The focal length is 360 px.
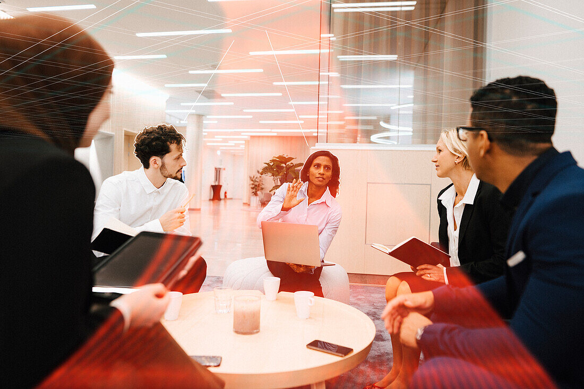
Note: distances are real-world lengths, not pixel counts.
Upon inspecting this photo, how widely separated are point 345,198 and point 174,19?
3.00 meters

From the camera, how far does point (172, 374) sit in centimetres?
63

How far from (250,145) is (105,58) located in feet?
43.9

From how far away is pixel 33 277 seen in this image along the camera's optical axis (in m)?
0.42

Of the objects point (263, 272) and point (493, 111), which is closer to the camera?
point (493, 111)

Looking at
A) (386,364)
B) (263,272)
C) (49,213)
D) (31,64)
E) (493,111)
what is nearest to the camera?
(49,213)

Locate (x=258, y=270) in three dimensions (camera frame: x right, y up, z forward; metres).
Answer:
(-0.21, -0.47, 2.21)

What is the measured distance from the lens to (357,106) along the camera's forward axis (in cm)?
353

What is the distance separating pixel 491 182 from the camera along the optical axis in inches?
38.6

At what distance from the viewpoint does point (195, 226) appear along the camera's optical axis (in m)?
6.71

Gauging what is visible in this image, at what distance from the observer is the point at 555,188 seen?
707mm

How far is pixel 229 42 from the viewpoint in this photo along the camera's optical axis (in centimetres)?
511

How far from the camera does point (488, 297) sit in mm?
1030

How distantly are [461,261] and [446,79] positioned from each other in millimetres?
1987

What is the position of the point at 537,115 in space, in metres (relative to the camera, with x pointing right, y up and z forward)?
(0.58, 0.19, 0.85)

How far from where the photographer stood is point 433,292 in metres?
1.11

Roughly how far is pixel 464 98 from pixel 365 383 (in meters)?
2.32

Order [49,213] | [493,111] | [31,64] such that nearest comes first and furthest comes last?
[49,213] → [31,64] → [493,111]

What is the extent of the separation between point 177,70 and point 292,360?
4.59m

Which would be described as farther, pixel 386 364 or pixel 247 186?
pixel 247 186

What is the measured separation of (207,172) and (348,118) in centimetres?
1284

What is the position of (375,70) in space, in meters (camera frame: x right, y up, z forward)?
(0.82, 1.22, 3.49)

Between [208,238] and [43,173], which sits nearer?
[43,173]
